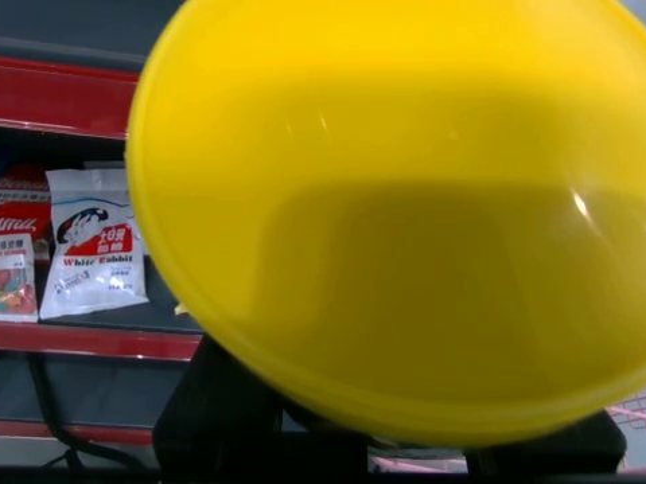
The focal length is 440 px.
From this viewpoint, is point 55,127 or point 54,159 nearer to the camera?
point 55,127

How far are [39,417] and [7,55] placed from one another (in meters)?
0.879

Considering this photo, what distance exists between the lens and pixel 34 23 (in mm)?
269

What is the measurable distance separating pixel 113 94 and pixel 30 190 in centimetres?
51.2

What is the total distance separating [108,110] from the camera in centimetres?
26.5

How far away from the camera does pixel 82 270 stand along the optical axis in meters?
0.604

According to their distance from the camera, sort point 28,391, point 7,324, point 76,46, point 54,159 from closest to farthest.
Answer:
point 76,46 < point 7,324 < point 54,159 < point 28,391

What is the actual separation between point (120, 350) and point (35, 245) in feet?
0.614

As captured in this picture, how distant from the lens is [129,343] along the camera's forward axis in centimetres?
60.5

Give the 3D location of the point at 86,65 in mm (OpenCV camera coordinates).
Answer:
(-137, -103, 256)

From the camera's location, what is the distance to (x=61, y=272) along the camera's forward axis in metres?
0.602

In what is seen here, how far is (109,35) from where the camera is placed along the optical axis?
0.884 feet

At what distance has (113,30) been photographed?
0.901ft

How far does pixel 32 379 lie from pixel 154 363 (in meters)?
0.241

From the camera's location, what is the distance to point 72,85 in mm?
257

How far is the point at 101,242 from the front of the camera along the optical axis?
0.617 meters

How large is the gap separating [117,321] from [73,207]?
18.0 centimetres

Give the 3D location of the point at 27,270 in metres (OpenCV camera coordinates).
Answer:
(-0.400, 0.039, 0.597)

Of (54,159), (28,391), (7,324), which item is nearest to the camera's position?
(7,324)

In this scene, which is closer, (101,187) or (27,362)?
(101,187)

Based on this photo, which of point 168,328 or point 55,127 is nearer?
point 55,127

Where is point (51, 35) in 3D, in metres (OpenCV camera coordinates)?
(-0.162, -0.123, 0.262)

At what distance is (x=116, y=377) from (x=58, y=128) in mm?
813
